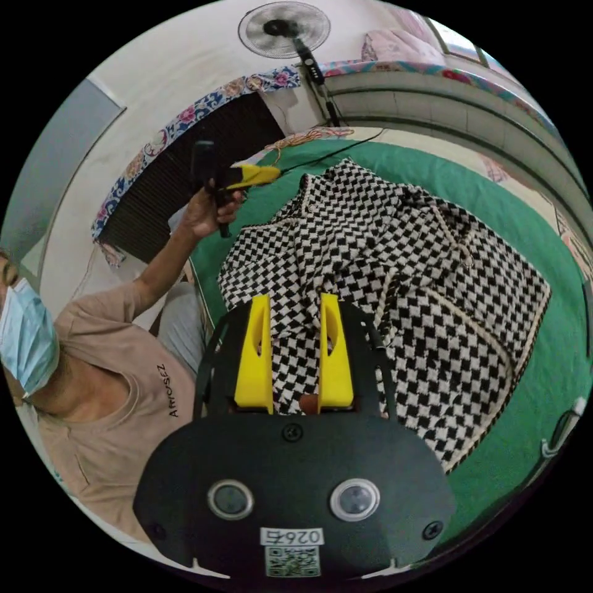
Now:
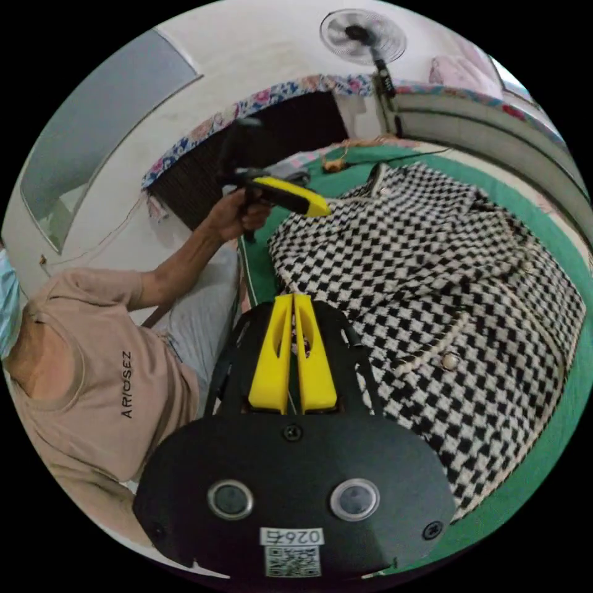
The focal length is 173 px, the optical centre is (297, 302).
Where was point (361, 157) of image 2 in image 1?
[293, 160]
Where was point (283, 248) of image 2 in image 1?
[230, 289]
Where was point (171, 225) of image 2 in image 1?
[130, 265]
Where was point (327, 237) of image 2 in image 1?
[264, 271]
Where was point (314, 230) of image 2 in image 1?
[253, 265]
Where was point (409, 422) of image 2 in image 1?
hidden
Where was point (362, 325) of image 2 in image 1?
[304, 351]
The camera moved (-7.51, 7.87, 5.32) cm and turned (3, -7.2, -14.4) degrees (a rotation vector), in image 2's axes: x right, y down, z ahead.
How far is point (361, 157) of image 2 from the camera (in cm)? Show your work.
Match in image 1: (293, 160)
Lens distortion: too large to triangulate
Depth by eye: about 63.1 cm
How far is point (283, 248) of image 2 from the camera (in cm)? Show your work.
Match in image 1: (230, 289)
Lens distortion: small
Corrected for the turn = (230, 289) rotated by (-3, 7.2, 14.4) degrees = (258, 285)
Disparity in y = 285 - 248 = 37 px
Pixels from centre = 285 - 302 = -17 px
Depth = (focal length * move down - pixels from centre * move ahead) / disparity = (173 * 7.87 - (-17) * 5.32) / 37 = (1361.51 - (-90.44)) / 37 = 1451.95 / 37 = 39.2 cm
